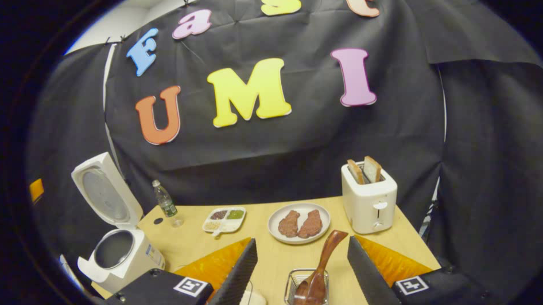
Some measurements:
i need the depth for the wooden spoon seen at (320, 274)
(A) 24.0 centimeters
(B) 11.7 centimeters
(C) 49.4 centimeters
A
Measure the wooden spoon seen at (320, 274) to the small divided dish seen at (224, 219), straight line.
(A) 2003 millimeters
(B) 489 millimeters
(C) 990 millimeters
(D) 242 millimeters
B
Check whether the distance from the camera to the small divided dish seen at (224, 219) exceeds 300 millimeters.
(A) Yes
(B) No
A
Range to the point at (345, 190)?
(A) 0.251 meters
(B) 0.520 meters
B
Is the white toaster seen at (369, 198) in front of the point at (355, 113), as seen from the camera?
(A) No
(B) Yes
B
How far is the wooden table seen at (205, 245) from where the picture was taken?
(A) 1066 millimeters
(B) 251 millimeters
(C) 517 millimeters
C
